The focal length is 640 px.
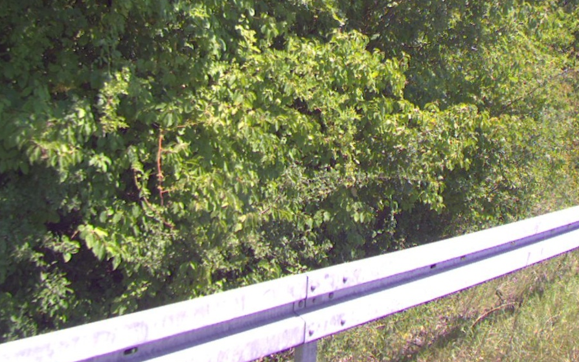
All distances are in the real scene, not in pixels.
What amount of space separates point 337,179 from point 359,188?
0.70 metres

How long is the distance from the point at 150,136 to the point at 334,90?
1.55 metres

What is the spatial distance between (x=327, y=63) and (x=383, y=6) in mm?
2056

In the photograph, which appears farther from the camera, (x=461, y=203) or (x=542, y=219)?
(x=542, y=219)

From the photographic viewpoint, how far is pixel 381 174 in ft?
15.8

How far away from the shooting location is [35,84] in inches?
121

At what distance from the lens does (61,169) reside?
3091 millimetres

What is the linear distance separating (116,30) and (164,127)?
523 mm

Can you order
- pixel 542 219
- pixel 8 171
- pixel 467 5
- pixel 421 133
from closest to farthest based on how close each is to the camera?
pixel 421 133 < pixel 8 171 < pixel 467 5 < pixel 542 219

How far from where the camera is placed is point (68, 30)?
323 cm

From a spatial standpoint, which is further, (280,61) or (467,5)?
(467,5)

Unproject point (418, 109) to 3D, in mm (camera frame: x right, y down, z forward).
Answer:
(1068, -590, 5509)

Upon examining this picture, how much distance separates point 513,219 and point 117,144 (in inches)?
261

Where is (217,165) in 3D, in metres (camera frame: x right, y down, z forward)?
(-0.39, -0.08, 3.43)

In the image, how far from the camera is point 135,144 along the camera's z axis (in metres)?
3.20

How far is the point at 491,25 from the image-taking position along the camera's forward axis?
20.4 feet

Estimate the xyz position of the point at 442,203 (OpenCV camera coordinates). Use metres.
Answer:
(1.47, 0.20, 6.50)

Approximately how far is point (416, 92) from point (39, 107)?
3562 millimetres

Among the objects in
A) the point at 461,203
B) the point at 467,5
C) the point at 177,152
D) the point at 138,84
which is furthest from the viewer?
the point at 461,203

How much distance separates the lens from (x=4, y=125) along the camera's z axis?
2.64 metres

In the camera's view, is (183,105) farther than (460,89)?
No

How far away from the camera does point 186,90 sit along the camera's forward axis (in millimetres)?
3341

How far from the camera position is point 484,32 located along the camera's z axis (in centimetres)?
593
